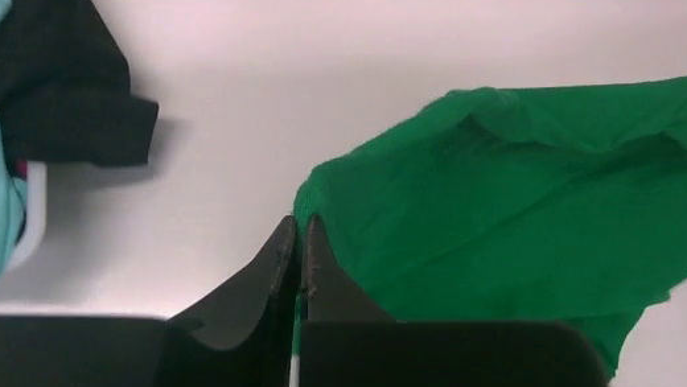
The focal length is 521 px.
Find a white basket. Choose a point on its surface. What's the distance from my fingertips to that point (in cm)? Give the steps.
Where the fingertips would meet: at (301, 223), depth ≈ 14.9 cm
White basket: at (32, 223), depth ≈ 40.4 cm
Forward = object depth - fingertip depth = 40.4 - 14.9 = 25.5 cm
Right of the fingertips ≈ -22.1 cm
Down from the fingertips ≈ 2.9 cm
Straight-line distance = √(forward² + right² + down²) = √(25.5² + (-22.1)² + 2.9²) = 33.9 cm
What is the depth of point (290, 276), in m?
0.104
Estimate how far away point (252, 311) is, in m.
0.081
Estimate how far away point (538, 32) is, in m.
0.663
